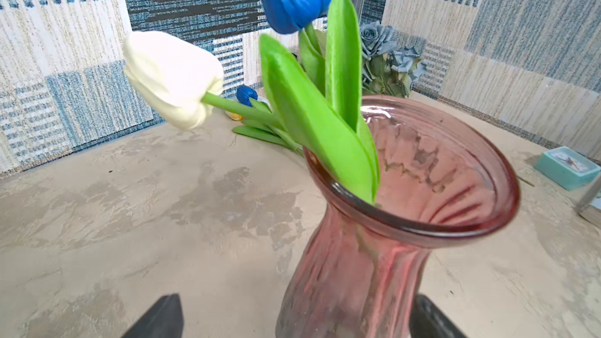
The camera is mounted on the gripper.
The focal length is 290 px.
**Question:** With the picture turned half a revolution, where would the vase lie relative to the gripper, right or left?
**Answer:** left

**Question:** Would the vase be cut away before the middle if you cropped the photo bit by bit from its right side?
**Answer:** yes

